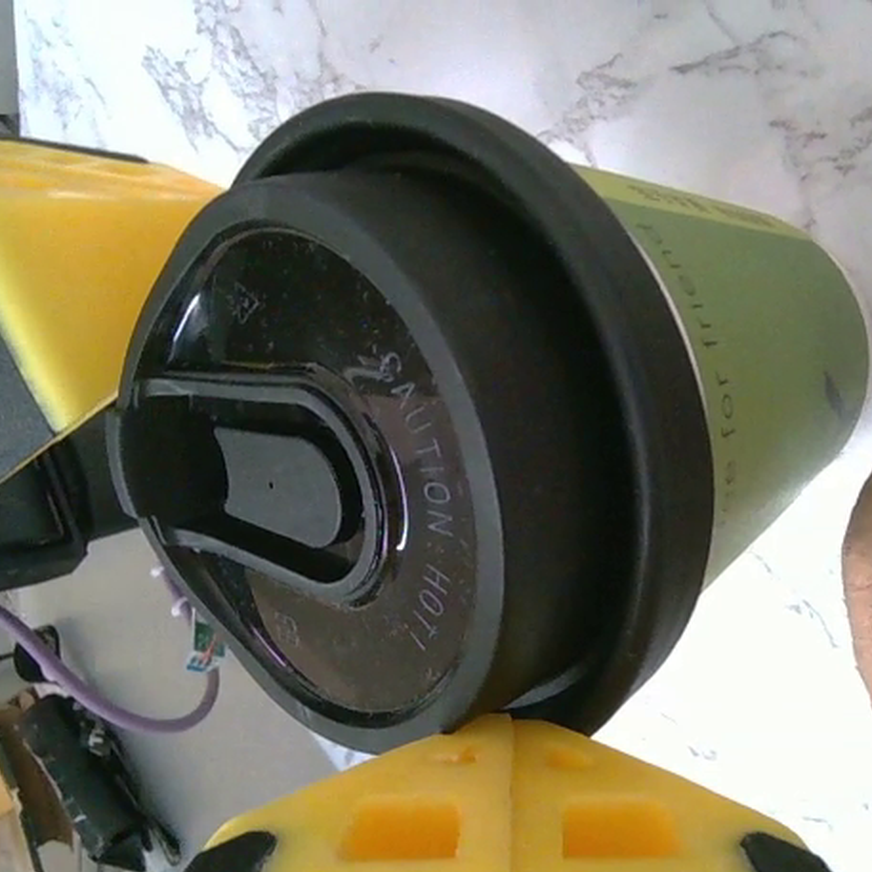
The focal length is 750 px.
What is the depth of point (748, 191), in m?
0.168
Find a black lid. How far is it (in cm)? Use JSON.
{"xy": [407, 437], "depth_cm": 8.6}
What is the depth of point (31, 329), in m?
0.102
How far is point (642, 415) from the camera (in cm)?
7.3
